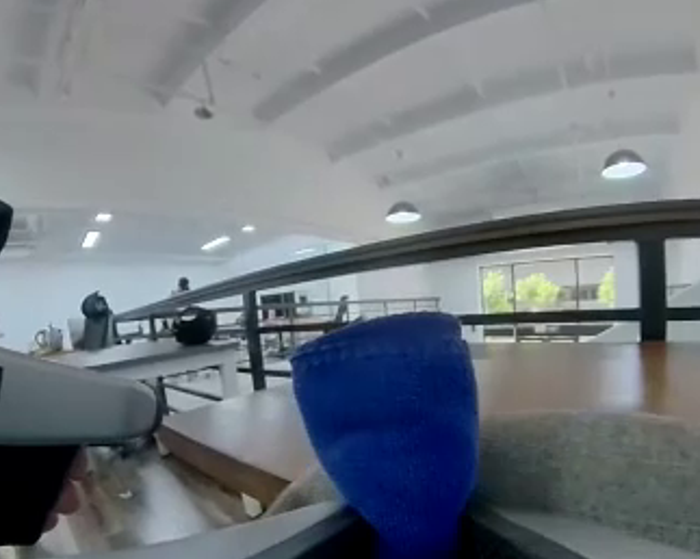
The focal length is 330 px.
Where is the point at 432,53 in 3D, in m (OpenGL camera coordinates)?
(0.849, 2.683, -3.517)

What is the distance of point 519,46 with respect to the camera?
10.480ft

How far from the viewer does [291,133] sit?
5.21m

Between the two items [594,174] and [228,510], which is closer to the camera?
[228,510]

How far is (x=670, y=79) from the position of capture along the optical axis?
2689 mm

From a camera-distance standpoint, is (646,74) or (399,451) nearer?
(399,451)

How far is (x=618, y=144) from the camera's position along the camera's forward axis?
4.10 m

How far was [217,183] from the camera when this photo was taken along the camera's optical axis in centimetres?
459.4

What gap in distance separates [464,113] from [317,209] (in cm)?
286.8

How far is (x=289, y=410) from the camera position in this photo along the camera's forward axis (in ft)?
1.07

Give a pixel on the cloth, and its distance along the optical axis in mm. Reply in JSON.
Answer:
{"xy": [395, 527], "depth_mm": 76}

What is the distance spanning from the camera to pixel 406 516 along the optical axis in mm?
75

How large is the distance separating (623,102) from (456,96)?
230.5 cm

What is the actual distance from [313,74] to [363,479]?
187.46 inches

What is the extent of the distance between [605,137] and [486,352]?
5.58m

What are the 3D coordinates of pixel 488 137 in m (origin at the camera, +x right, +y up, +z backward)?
(2.099, 2.325, -4.855)

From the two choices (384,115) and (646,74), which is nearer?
(646,74)

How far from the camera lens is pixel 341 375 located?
9.0 cm
